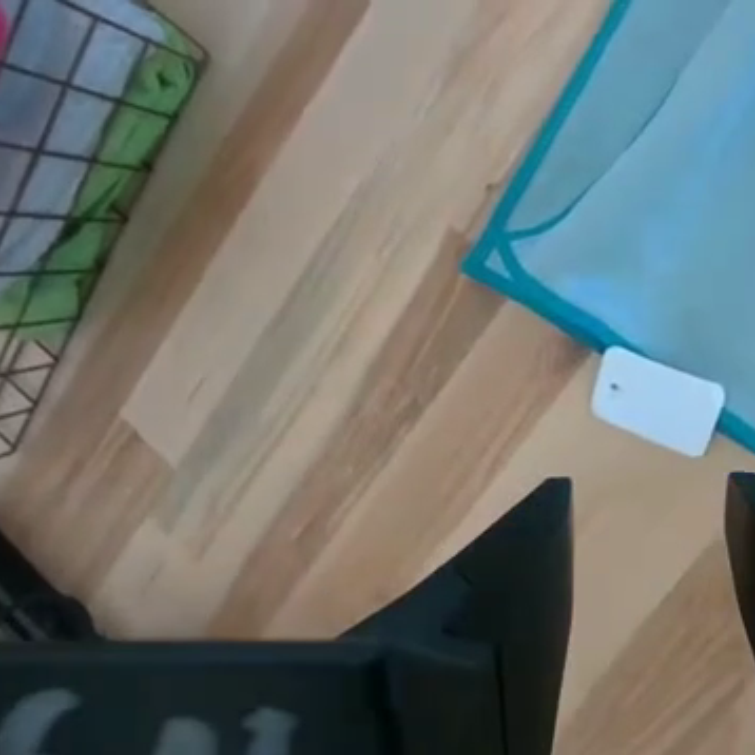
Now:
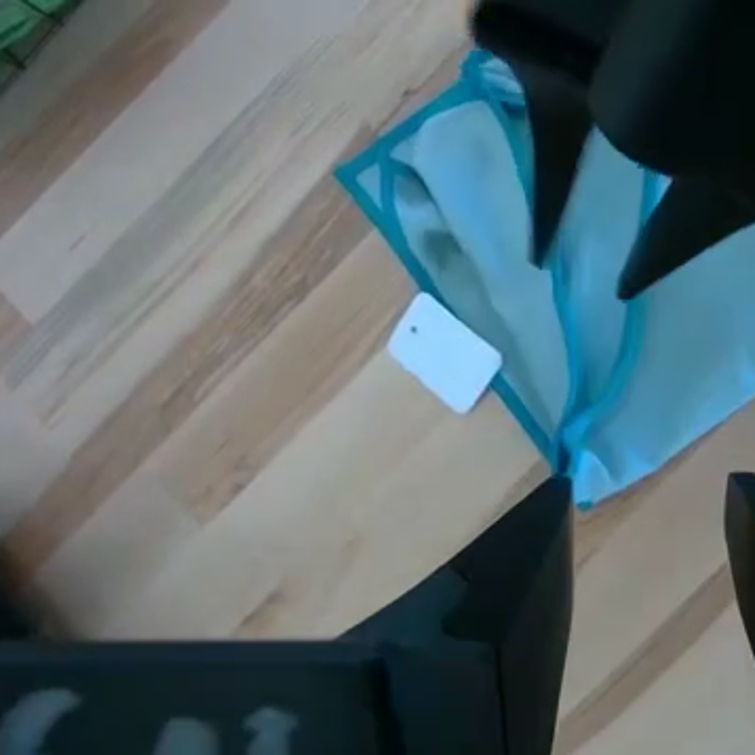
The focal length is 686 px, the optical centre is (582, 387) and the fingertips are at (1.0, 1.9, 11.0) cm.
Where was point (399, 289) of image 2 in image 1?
[527, 382]
